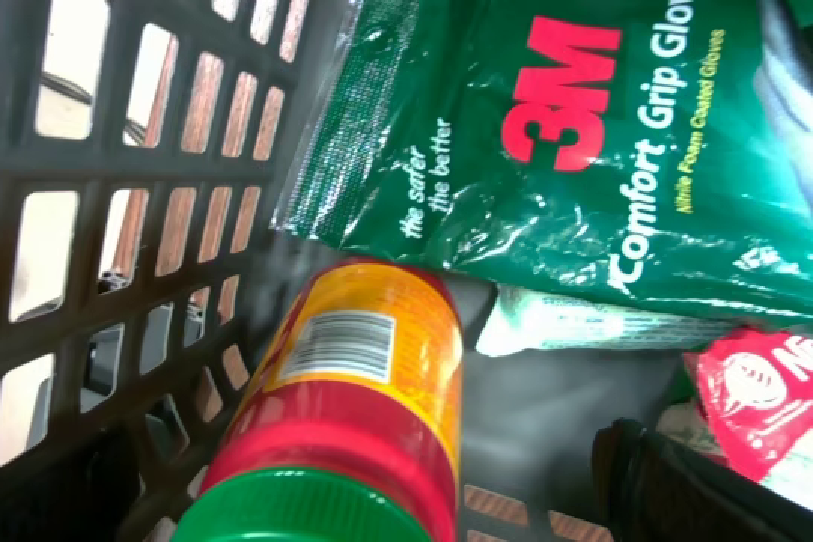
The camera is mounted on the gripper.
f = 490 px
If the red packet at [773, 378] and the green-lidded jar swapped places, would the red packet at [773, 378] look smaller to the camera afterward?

no

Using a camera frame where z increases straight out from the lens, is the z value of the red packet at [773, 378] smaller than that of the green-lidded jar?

no

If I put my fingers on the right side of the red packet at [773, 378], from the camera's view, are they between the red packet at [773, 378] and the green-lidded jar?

no

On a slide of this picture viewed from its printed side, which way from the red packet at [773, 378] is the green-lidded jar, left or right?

left

